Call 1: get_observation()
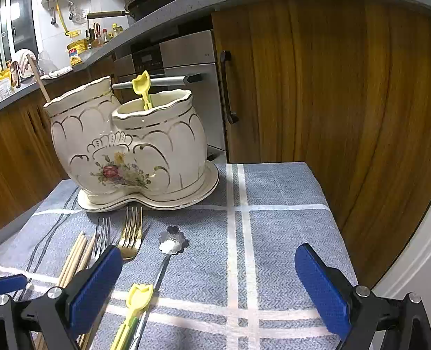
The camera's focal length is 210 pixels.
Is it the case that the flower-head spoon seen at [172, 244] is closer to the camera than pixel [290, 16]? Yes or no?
Yes.
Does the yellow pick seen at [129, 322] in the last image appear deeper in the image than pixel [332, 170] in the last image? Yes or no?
No.
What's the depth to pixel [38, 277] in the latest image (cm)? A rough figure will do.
16
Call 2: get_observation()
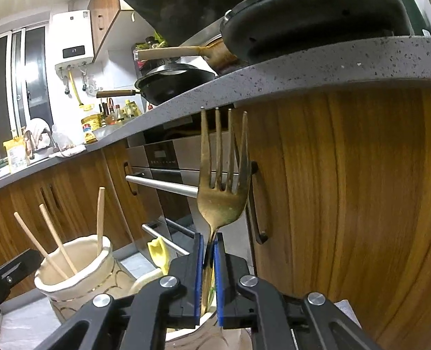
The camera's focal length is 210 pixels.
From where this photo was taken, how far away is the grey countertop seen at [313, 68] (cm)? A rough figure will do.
19
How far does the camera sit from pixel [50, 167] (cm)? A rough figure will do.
95
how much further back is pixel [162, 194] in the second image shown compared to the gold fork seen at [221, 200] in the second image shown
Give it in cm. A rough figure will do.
53
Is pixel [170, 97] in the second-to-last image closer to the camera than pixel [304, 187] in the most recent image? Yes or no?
Yes.
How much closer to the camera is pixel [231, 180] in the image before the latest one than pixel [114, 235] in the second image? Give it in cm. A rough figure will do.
96
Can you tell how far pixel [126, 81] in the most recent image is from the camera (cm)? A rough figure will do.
150
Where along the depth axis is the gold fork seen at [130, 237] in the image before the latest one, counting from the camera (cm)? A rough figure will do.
21
